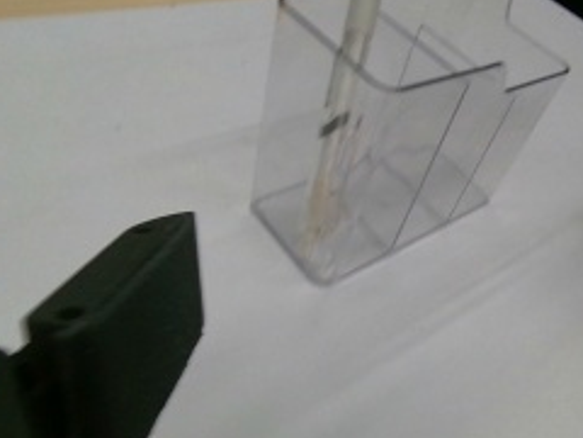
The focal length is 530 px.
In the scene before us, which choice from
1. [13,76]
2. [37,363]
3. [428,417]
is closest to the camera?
[37,363]

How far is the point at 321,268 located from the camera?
8.98 inches

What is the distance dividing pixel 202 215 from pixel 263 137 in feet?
0.162

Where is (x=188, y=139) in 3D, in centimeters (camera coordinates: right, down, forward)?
(-5.2, -4.1, 28.7)

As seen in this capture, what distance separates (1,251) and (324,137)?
135mm

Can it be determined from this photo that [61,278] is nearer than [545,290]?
Yes

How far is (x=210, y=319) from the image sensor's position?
21.5 centimetres

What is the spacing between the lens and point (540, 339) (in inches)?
9.02

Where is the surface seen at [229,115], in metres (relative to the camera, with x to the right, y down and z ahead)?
(-0.033, -0.058, 0.306)

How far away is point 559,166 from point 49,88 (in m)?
0.305

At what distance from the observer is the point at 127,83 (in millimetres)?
311

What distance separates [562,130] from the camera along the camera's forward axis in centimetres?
36.0

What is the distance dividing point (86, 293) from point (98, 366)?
0.011 m

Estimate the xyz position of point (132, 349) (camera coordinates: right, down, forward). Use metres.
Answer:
(-0.021, 0.018, 0.076)

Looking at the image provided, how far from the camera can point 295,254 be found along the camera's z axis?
23.8 cm

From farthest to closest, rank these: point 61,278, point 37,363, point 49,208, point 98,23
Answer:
point 98,23, point 49,208, point 61,278, point 37,363

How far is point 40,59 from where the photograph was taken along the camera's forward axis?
0.312 m

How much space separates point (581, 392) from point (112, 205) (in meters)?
0.223

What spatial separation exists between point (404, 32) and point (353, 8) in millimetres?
41

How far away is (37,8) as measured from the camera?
38.1 cm

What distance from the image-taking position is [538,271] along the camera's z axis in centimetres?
26.0

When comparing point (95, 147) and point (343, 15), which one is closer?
point (343, 15)

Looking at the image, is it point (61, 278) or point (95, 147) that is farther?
point (95, 147)
